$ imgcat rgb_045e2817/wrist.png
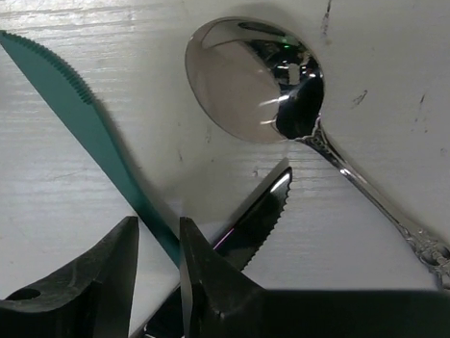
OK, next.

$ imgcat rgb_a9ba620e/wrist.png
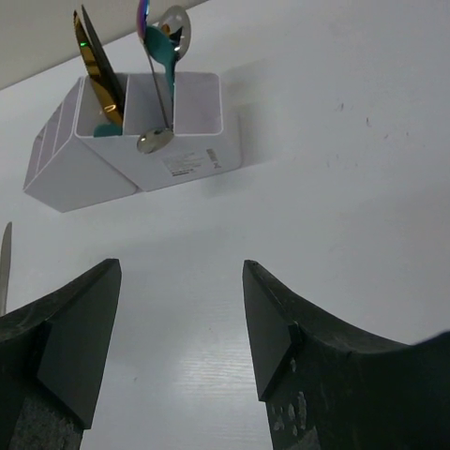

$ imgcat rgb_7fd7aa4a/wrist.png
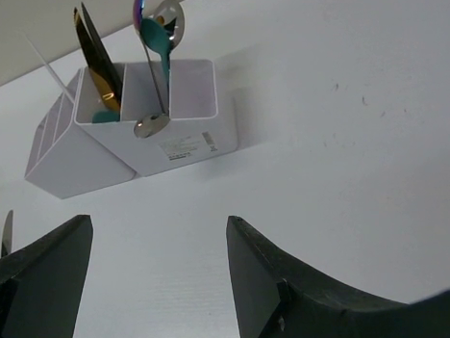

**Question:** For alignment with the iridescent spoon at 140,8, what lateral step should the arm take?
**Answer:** Left: 3.2 cm

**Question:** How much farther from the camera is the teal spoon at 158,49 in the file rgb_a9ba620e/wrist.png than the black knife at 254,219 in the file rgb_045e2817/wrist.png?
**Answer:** 25.7 cm

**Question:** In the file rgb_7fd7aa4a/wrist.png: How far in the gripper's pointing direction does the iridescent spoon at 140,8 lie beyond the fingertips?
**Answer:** About 33.9 cm

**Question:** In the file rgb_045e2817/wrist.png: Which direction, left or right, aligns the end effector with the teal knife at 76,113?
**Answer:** Left

